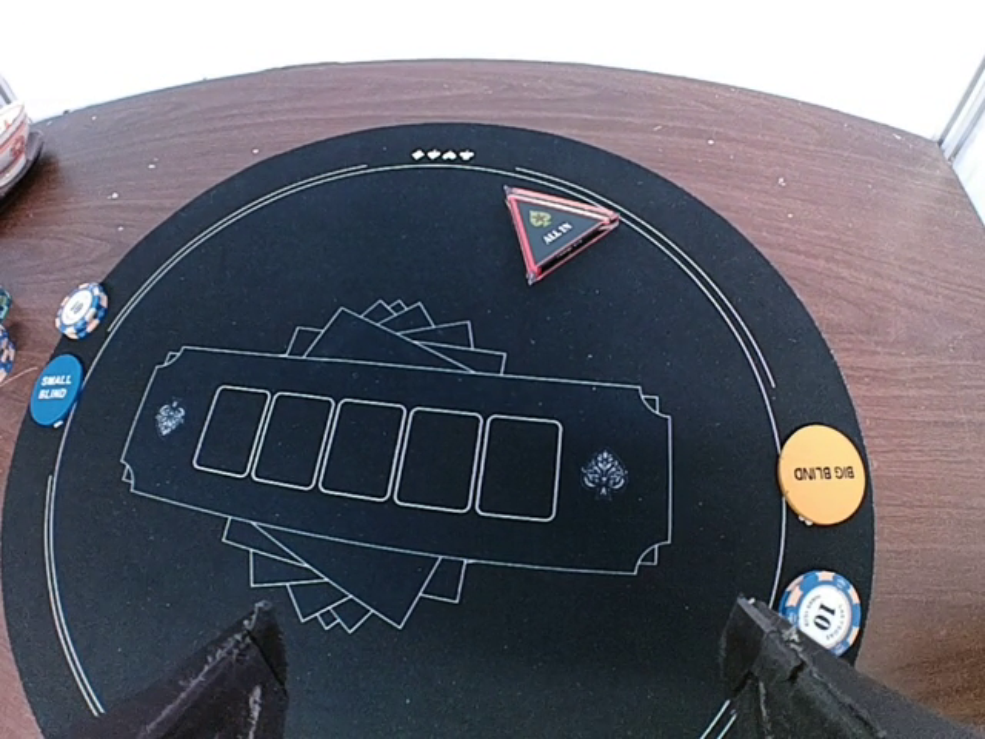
Check whether the blue button seen at x=59, y=384 sits less than 80 centimetres away from the jaw tips. Reply YES or NO. Answer: YES
How far is it, along the gripper's heading, from the fingertips to the teal poker chip seen at x=822, y=604 (cm)? Just the number. Answer: 6
Approach-axis distance from fingertips to the orange BIG BLIND button seen at x=819, y=470, please. Give it in cm. Just the number. Answer: 11
My fingers vs the orange BIG BLIND button seen at x=819, y=470: how far apart, left to right (cm)? Answer: 15 to the right
distance left right from fingers to the teal poker chip seen at x=822, y=604 (cm)? Answer: 14 to the right
